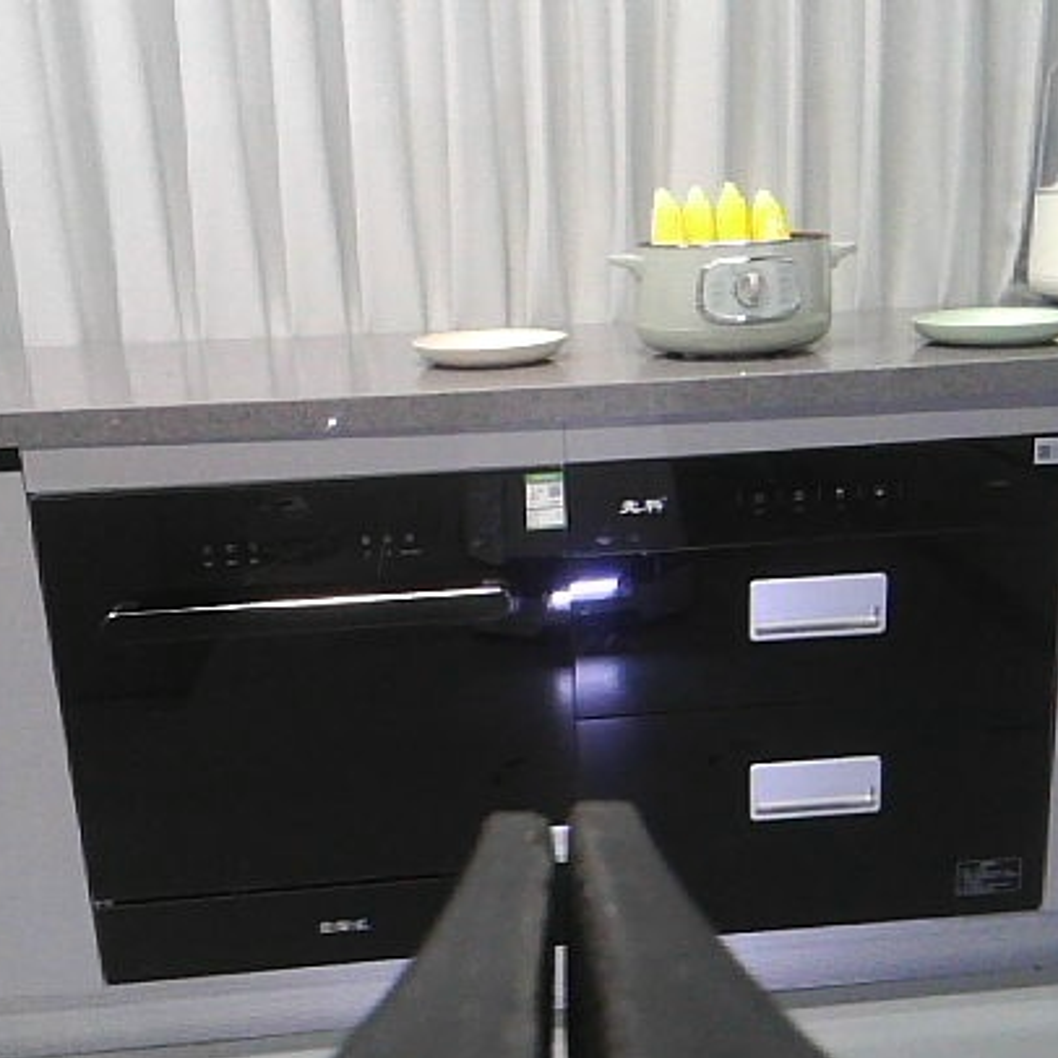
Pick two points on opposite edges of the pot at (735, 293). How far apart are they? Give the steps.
Actual size ≈ 12.8 cm
Edge pixels: (731, 243), (740, 355)
Apparent size = √((740 − 731)² + (355 − 243)²) = 112 px
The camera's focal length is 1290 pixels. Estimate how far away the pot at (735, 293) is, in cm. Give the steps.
Distance from the camera = focal length × actual size / apparent size = 1290 × 12.8 / 112 = 147.4 cm
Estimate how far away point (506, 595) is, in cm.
147.4
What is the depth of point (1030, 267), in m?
1.986
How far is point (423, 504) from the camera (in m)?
1.454
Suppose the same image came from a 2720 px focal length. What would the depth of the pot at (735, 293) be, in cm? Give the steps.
Distance from the camera = focal length × actual size / apparent size = 2720 × 12.8 / 112 = 310.9 cm
